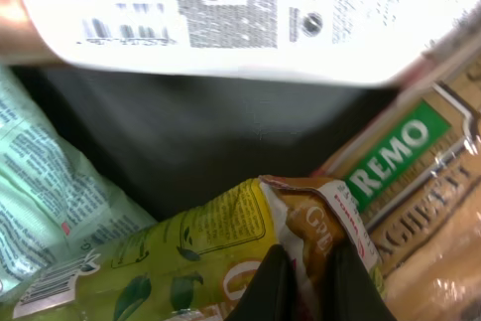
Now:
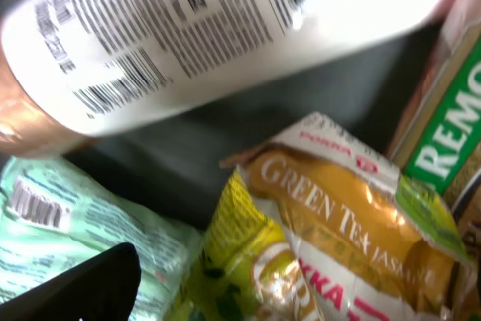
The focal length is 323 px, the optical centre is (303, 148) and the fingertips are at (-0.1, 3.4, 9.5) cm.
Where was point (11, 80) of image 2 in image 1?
out of view
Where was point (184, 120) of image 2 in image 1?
[152, 82]
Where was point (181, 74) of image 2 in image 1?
[186, 40]
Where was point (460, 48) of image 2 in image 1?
[404, 106]
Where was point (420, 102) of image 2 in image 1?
[364, 135]
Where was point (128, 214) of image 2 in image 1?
[63, 154]
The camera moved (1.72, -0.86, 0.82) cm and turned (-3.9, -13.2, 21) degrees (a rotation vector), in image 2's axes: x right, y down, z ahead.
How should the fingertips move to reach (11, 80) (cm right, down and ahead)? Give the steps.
Same point in image 1: out of view, so can't triangulate
Depth ≈ 9.6 cm
Right of the camera = (x - centre x) × depth / focal length = (11 - 303) × 9.6 / 323 = -8.7 cm
Down from the camera = (y - centre y) × depth / focal length = (80 - 148) × 9.6 / 323 = -2.0 cm
From the fingertips = (right, down, depth) - fingertips = (-8.7, -2.0, 9.6) - (-0.1, 3.4, 9.5) = (-8.6, -5.4, 0.1) cm
Between the fingers? no
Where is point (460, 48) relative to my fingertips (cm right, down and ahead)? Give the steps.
Same point in image 1: (404, 106)
Lens distortion: small
Corrected for the turn = (404, 106) rotated by (3.9, 13.2, -21) degrees = (465, 26)
Parallax in y = 26 - 48 = -22 px
Pixels from centre = 26 - 148 = -122 px
Depth = (focal length × move down - pixels from centre × move ahead) / parallax = (323 × (-0.86) - (-122) × 0.82) / (-22) = (-277.78 - (-100.04)) / (-22) = -177.74 / (-22) = 8.1 cm
Right of the camera = (x - centre x) × depth / focal length = (460 - 303) × 8.1 / 323 = 3.9 cm
Down from the camera = (y - centre y) × depth / focal length = (48 - 148) × 8.1 / 323 = -2.5 cm
From the fingertips = (right, down, depth) - fingertips = (3.9, -2.5, 8.1) - (-0.1, 3.4, 9.5) = (4.0, -5.9, -1.4) cm
Between the fingers? no
